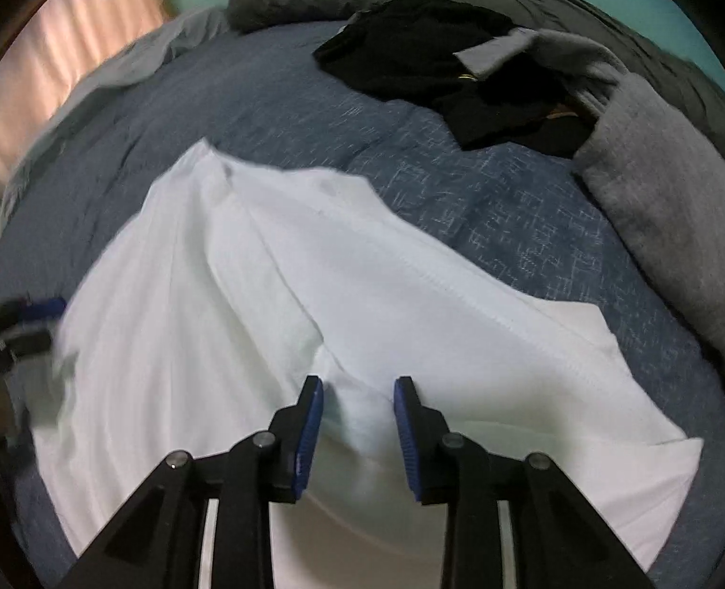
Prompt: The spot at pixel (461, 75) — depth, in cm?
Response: approx. 25.8 centimeters

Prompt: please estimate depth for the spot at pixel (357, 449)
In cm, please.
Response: approx. 13.0 centimeters

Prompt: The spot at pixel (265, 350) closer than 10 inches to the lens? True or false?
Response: true

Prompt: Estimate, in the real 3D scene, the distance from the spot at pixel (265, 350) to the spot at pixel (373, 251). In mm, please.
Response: approx. 84 millimeters

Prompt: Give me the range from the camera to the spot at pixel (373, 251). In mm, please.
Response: approx. 169 millimeters

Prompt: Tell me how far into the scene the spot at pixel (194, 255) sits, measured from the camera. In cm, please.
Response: approx. 18.8 centimeters

